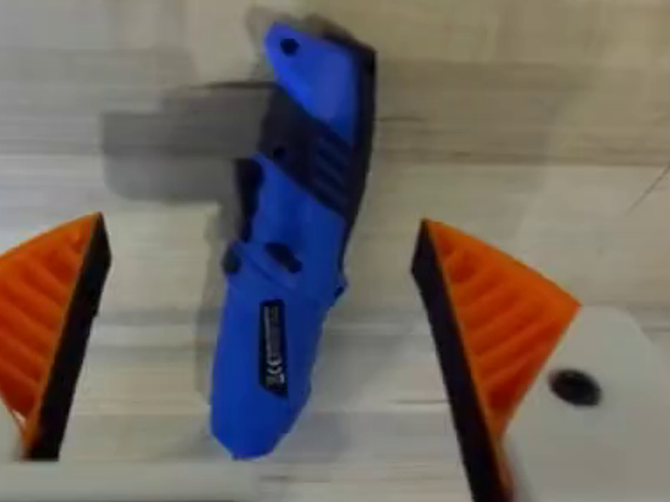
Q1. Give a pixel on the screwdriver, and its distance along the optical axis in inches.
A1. [288, 247], 10.3 in

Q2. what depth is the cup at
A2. no cup in view

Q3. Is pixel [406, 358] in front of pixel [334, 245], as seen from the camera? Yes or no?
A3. no

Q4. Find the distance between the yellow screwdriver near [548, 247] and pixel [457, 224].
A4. no yellow screwdriver visible

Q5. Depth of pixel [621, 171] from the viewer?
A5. around 12.6 in

